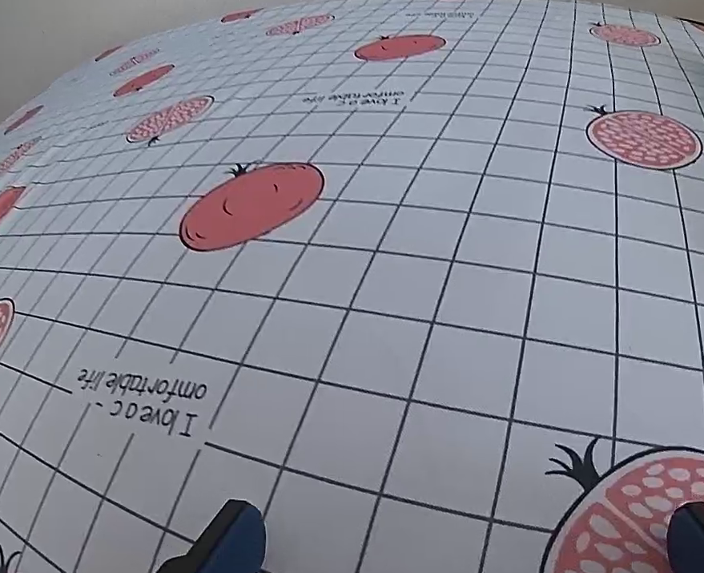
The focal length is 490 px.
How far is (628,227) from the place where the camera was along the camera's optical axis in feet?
0.56

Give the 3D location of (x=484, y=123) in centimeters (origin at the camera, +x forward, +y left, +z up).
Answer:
(24.3, -6.6, 8.7)

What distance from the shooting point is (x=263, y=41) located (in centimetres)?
46.0

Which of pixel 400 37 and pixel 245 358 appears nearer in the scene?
pixel 245 358

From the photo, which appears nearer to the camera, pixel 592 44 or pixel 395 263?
pixel 395 263

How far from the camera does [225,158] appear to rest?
0.27 meters

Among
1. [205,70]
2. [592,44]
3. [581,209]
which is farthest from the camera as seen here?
[205,70]

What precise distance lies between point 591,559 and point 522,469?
0.098 ft

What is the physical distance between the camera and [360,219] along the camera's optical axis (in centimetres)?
20.0

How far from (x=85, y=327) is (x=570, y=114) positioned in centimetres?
26.4

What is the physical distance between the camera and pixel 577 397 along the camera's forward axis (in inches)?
4.91

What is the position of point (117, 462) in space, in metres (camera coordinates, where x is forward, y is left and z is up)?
(0.142, 0.080, -0.053)

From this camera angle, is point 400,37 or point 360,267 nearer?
point 360,267

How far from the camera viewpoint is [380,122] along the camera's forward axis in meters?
0.26

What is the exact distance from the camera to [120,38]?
0.78 metres

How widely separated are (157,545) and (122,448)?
0.04 m

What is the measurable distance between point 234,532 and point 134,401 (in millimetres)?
81

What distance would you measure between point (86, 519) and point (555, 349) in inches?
6.27

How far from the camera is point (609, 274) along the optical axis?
15.5 centimetres

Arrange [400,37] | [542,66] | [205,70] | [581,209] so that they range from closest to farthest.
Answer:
[581,209] → [542,66] → [400,37] → [205,70]

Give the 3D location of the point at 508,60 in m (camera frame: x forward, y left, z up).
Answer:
(0.313, -0.101, 0.165)

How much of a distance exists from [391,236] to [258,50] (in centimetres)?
33.9

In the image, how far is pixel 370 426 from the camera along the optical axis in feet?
0.44
